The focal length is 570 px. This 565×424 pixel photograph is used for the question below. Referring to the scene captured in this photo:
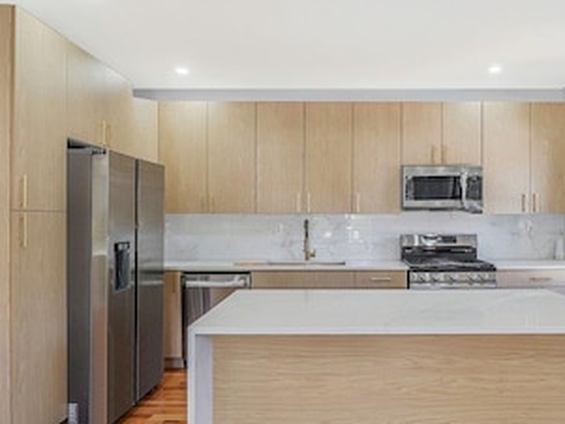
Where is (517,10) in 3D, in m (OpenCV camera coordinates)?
(1.28, -1.09, 2.94)

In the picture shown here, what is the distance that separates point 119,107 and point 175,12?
1.13m

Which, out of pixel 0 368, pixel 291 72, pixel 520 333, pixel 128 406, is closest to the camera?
pixel 520 333

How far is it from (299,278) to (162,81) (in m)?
1.97

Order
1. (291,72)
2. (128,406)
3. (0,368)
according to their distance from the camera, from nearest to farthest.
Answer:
(0,368), (128,406), (291,72)

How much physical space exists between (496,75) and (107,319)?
3.32 meters

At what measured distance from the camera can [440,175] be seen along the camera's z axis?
459 centimetres

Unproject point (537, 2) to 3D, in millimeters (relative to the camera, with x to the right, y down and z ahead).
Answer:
(1339, -1095, 2826)

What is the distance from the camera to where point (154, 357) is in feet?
13.4

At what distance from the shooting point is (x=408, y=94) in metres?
4.92

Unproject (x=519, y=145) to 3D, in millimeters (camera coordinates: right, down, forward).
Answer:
(2021, -568, 4620)

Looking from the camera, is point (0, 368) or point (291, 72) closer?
point (0, 368)

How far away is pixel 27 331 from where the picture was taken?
9.52 feet

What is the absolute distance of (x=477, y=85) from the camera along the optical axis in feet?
15.3

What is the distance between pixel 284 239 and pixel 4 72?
2807 millimetres

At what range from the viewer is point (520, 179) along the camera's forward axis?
4618 millimetres

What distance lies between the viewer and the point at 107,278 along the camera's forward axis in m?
3.43

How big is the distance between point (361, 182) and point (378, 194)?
0.56 feet

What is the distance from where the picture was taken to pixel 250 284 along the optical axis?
4.45 m

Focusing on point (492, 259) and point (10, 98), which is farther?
point (492, 259)

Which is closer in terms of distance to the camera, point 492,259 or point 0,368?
point 0,368

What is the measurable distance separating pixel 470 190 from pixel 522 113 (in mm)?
816

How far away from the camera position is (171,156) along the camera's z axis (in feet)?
16.1
